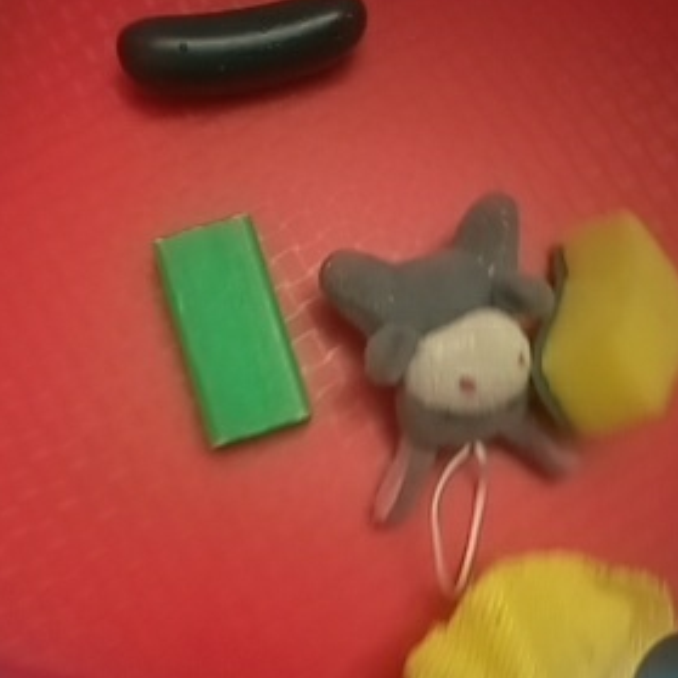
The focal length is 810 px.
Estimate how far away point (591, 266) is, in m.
0.22
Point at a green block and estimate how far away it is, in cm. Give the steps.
Pixel: (222, 297)
Opposite edges: (199, 229), (262, 433)
Span in pixels = √((262 − 199)² + (433 − 229)²) = 214 px
Real span ≈ 6.0 cm
Depth = focal length × real span / span in pixels = 810 × 6.0 / 214 = 22.7 cm
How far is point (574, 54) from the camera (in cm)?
25.6
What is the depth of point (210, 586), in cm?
23.2
